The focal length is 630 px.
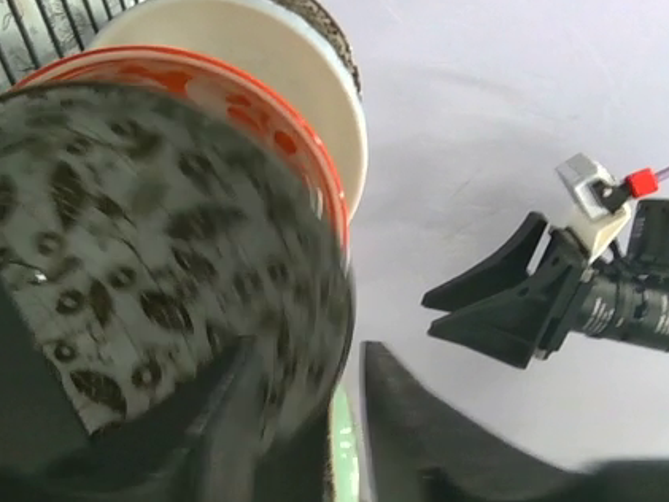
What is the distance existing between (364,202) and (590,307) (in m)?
0.274

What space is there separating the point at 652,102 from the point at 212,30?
531mm

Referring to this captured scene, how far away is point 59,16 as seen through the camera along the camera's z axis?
270 millimetres

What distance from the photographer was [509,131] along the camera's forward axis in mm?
630

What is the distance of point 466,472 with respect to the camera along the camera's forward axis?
72 millimetres

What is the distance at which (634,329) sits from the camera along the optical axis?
49.1cm

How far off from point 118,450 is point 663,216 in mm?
515

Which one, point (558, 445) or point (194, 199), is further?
point (558, 445)

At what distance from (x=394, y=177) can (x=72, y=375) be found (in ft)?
1.726

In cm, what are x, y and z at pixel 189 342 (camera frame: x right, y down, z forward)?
(-3.9, 2.5, 16.8)

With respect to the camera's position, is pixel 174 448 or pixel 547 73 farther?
pixel 547 73

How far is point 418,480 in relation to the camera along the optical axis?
6.8 cm

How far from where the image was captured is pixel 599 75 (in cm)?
60.1

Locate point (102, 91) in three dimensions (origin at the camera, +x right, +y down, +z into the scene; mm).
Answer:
(-53, -36, 141)

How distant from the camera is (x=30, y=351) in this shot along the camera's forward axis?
4.31 inches

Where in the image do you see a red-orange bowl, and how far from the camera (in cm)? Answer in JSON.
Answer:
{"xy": [280, 113], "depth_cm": 17.7}

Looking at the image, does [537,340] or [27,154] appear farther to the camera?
[537,340]

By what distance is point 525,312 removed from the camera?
483mm
